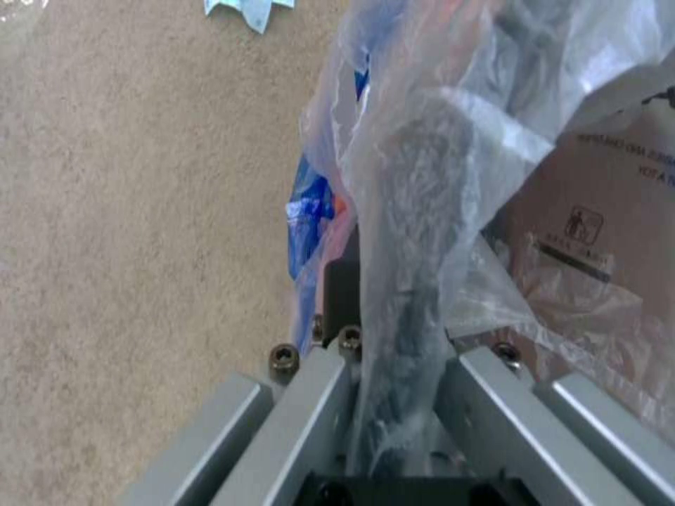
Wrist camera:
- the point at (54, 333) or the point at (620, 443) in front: the point at (620, 443)
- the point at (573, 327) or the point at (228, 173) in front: the point at (573, 327)
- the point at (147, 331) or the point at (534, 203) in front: the point at (534, 203)
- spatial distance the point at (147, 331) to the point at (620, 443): 43.9 cm
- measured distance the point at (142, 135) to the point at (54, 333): 20.2 cm
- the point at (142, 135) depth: 41.7 cm
